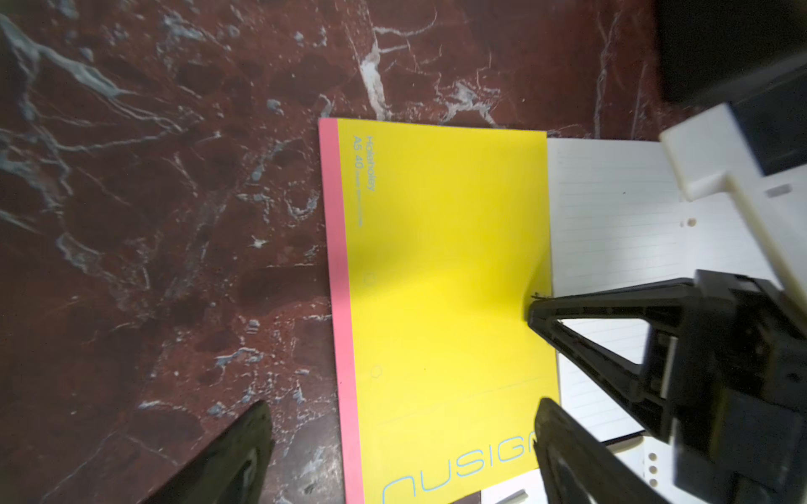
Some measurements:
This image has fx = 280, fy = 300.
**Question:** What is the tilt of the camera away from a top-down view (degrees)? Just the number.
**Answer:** 18

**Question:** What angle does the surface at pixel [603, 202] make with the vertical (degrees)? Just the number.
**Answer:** 89

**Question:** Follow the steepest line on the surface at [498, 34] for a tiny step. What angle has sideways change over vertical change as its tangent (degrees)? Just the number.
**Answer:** 90

